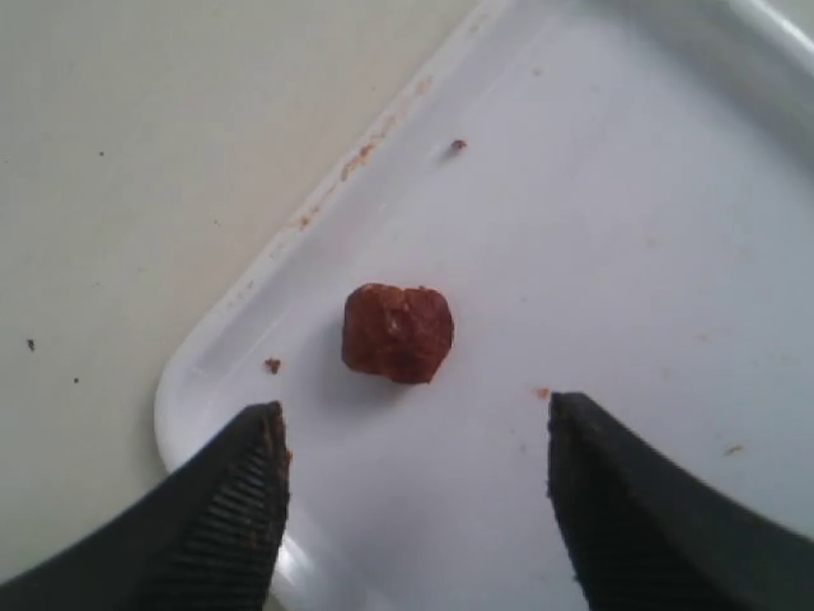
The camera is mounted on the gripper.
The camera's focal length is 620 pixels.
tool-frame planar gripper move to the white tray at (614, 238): right: 5.2 cm and up: 2.5 cm
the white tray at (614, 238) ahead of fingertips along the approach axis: 5.3 cm
